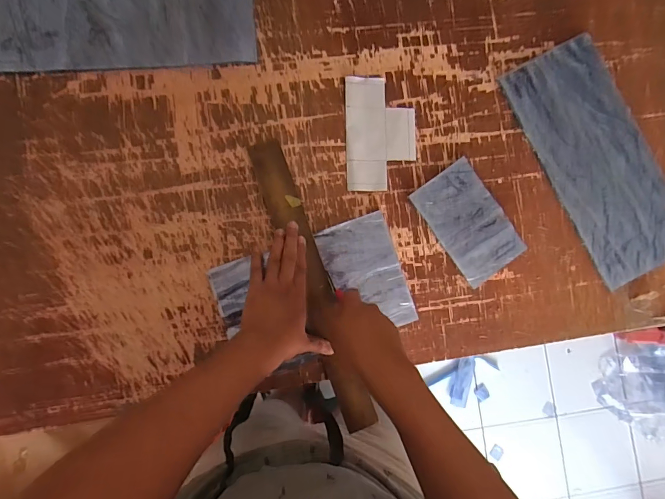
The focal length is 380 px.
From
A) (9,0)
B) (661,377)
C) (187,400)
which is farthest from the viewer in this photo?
(661,377)

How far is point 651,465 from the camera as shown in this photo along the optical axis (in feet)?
4.971

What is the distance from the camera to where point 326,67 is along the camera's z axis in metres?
0.567

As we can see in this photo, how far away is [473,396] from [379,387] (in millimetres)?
1228

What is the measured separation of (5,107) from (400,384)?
637 mm

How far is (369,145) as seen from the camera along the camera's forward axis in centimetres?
56.3

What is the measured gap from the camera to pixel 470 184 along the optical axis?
0.569 meters

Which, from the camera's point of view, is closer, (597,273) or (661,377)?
(597,273)

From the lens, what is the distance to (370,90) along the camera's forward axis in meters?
0.569

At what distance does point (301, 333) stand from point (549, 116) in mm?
507

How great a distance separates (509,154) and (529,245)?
0.477 ft

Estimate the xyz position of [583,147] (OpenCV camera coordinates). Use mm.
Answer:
(394, -159, 589)

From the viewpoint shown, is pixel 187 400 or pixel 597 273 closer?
pixel 187 400

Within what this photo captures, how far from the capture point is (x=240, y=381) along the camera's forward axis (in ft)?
1.243

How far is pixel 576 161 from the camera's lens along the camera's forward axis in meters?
0.590

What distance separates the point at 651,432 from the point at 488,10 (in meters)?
1.788

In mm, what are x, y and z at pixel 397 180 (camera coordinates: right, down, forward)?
(98, -104, 568)

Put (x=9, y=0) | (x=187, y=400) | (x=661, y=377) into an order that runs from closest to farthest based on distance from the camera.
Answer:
(x=187, y=400)
(x=9, y=0)
(x=661, y=377)

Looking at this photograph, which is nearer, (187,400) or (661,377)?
(187,400)

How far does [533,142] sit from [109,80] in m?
0.638

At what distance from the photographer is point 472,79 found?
0.587 meters

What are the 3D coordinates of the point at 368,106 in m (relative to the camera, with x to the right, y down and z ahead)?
(0.055, -0.216, 0.568)

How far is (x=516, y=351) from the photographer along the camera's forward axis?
58.66 inches
